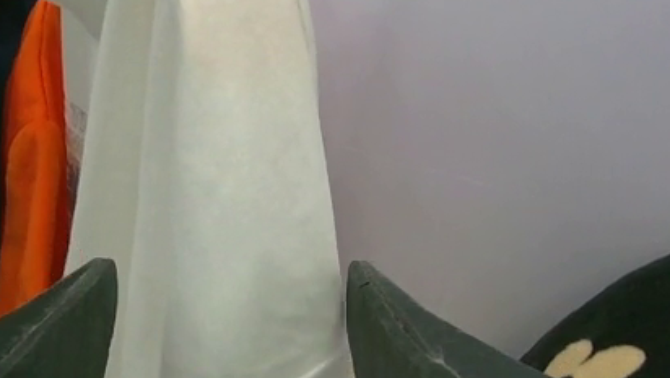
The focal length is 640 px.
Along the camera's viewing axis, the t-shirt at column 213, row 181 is 138 mm out.
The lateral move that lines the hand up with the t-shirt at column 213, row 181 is 3 mm left.
